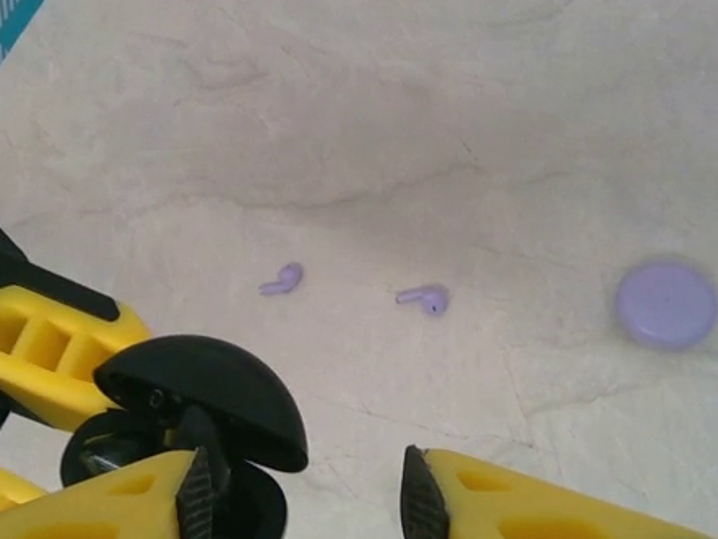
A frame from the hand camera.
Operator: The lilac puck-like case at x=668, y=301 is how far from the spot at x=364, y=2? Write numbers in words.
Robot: thirty-three centimetres
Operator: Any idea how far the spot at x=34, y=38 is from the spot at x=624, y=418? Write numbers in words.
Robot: sixty-five centimetres
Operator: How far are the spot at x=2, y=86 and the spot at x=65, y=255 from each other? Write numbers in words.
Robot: twenty-four centimetres
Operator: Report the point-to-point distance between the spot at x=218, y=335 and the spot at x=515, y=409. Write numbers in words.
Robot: twenty-one centimetres
